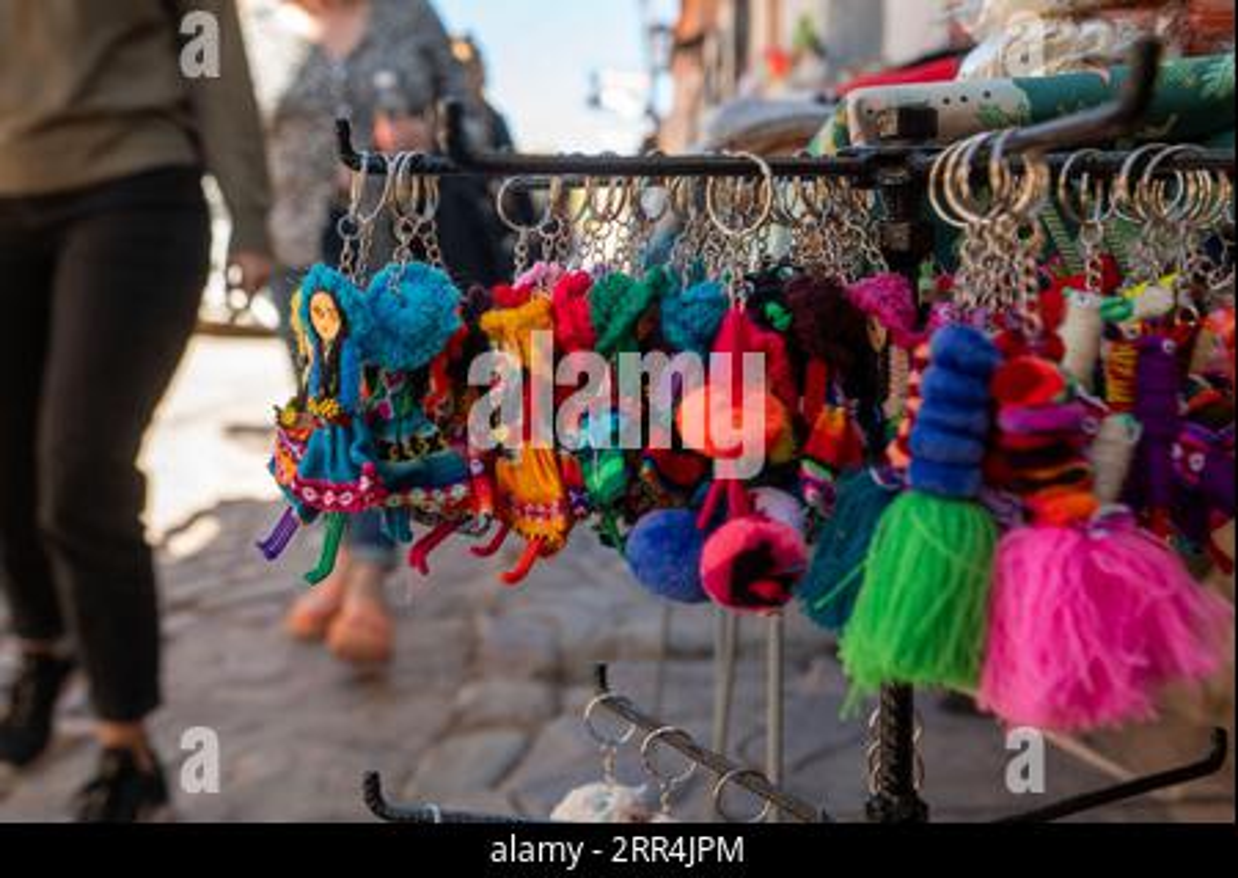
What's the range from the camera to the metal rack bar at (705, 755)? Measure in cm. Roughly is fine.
78 cm.

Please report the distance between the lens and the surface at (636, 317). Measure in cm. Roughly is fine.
66 cm.

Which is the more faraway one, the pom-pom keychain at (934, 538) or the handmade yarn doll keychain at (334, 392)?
The handmade yarn doll keychain.

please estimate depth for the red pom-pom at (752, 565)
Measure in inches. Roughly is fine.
24 in.

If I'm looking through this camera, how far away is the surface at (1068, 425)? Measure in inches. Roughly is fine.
23 in.

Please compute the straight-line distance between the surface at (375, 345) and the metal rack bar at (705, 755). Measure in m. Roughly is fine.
0.24 m.

